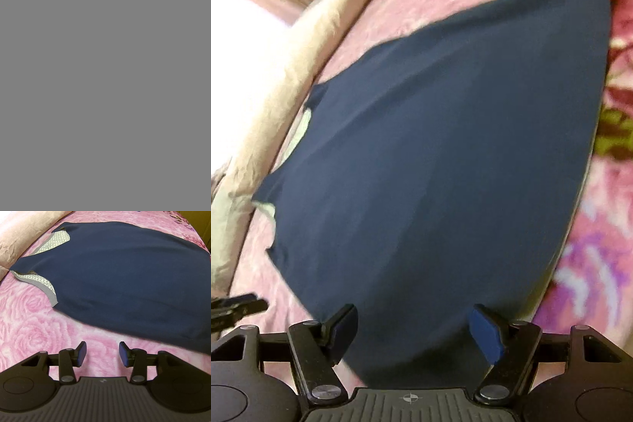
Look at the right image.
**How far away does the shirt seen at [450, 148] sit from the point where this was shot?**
23.4 cm

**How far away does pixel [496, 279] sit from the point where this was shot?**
16.3 cm

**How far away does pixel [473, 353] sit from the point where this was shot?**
14.9 cm

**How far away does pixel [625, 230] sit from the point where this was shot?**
11.9 cm

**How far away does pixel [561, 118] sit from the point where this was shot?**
16.9 cm

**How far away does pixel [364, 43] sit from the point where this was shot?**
58.7 cm

